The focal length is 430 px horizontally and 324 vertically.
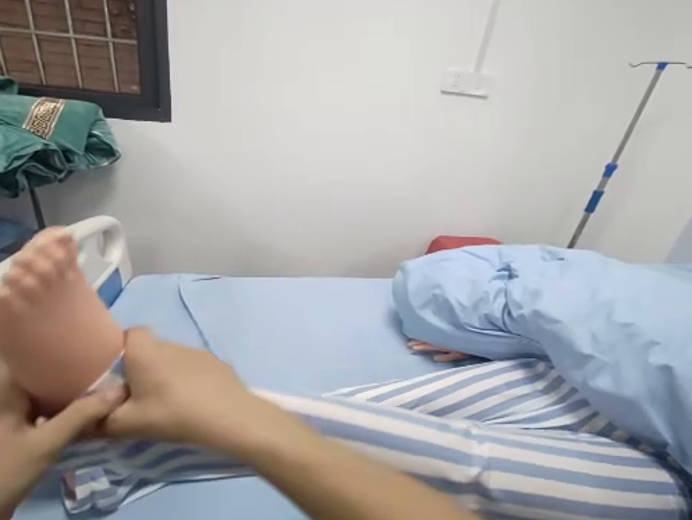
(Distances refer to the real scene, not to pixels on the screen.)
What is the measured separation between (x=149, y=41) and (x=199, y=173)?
0.535 m

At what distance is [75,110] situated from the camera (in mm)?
1160

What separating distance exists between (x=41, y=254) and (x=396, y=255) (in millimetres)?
1526

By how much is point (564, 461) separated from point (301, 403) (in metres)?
0.338

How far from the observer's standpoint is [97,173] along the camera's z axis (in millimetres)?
1496

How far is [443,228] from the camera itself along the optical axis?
1644 mm

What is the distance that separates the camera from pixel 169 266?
176.2cm

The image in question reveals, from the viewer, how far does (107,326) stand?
0.292 m

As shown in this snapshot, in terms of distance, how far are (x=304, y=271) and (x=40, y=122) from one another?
1.070 m

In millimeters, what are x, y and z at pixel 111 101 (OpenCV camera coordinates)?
(-766, -684, 1387)

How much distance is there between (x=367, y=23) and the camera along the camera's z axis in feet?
4.321

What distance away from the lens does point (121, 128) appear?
1452 mm

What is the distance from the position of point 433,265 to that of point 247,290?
48.6cm

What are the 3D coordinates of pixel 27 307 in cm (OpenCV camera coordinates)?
(-17.1, 3.4, 23.3)

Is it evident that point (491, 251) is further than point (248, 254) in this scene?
No

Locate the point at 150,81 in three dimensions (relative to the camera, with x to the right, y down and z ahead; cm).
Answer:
(-60.9, -73.3, 131.9)

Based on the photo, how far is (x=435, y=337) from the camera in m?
0.893

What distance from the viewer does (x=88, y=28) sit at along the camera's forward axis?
74.48 inches

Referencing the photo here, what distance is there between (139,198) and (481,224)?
4.224ft
